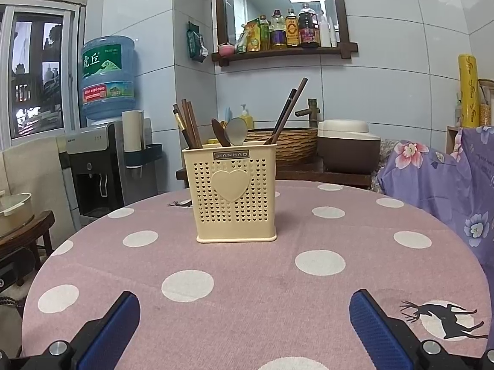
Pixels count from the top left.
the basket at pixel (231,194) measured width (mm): 132
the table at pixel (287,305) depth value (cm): 27.8
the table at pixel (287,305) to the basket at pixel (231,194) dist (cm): 19.5
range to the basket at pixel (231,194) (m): 0.404
